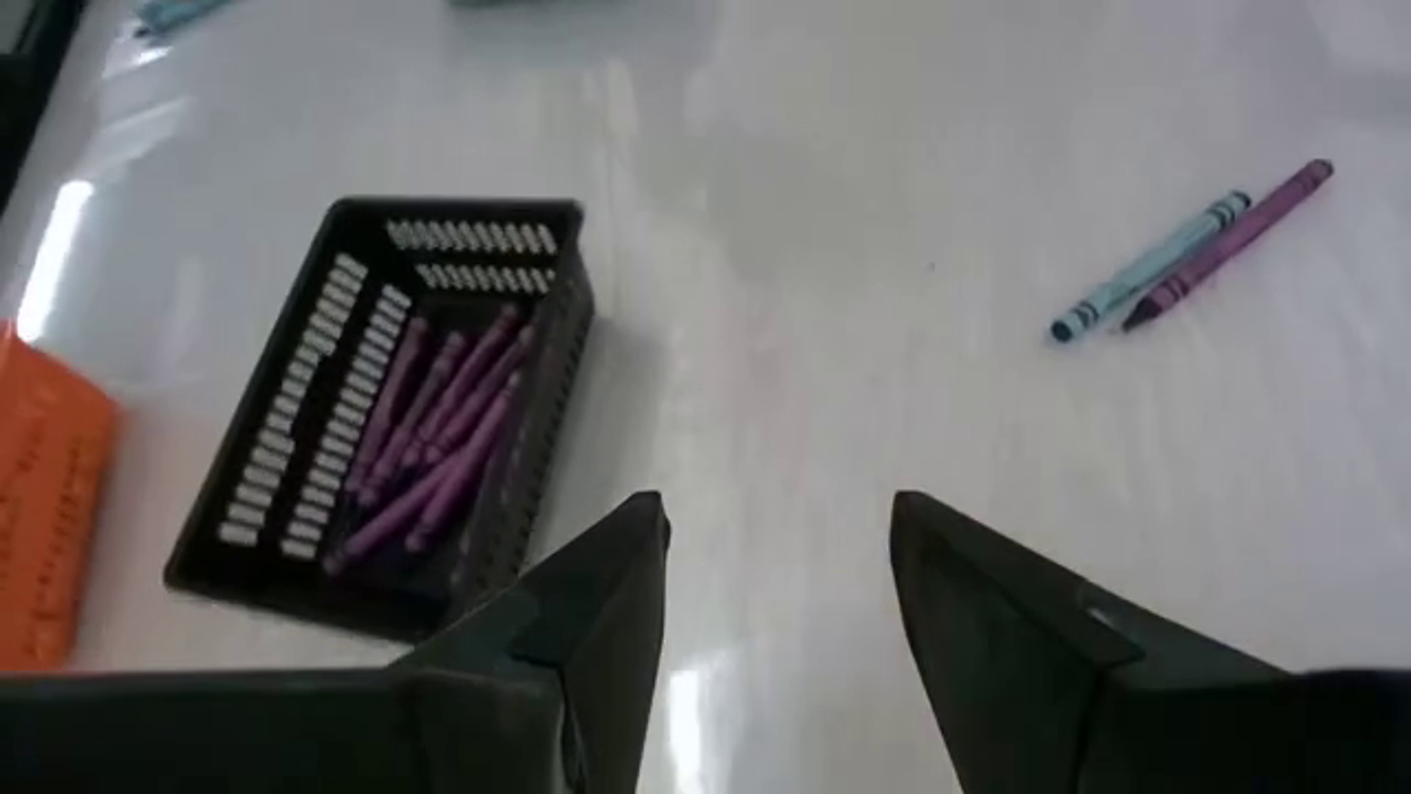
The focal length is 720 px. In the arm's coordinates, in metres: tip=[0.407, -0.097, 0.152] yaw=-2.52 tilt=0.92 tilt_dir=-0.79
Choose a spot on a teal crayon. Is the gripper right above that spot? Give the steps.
Teal crayon: at (1213, 221)
Going straight down, the gripper lands at: (837, 691)
Offset right in the image ≈ 0.147 m
Offset up in the image ≈ 0.145 m
Image right, in the arm's axes = (cos(yaw), sin(yaw)) = (cos(-2.52), sin(-2.52)) = (-0.813, -0.582)
Image up, in the arm's axes = (-sin(yaw), cos(yaw)) = (0.582, -0.813)
Move = offset right * image right + offset up * image up = 0.147 * (-0.813, -0.582) + 0.145 * (0.582, -0.813) = (-0.035, -0.203) m
Target = tip + move = (0.407, -0.097) + (-0.035, -0.203) = (0.372, -0.300) m
Length of the move = sqrt((-0.035)^2 + (-0.203)^2) = 0.206 m
Lined up (within 0.02 m)? 0.206 >= 0.02, so no
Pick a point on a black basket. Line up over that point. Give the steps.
Black basket: at (448, 256)
Going straight down, the gripper lands at: (837, 691)
Offset right in the image ≈ -0.138 m
Offset up in the image ≈ 0.161 m
Image right, in the arm's axes = (cos(yaw), sin(yaw)) = (cos(-2.52), sin(-2.52)) = (-0.813, -0.582)
Image up, in the arm's axes = (-sin(yaw), cos(yaw)) = (0.582, -0.813)
Move = offset right * image right + offset up * image up = -0.138 * (-0.813, -0.582) + 0.161 * (0.582, -0.813) = (0.206, -0.051) m
Target = tip + move = (0.407, -0.097) + (0.206, -0.051) = (0.613, -0.148) m
Length of the move = sqrt(0.206^2 + (-0.051)^2) = 0.212 m
Lined up to begin with (within 0.02 m)? 0.212 >= 0.02, so no
